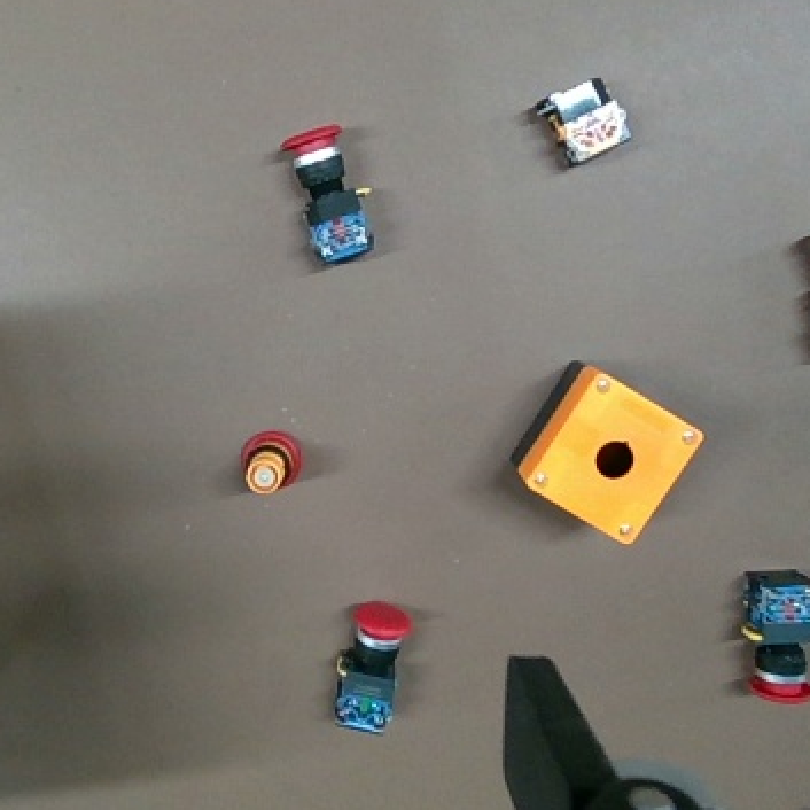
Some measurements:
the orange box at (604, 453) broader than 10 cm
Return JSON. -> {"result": false}
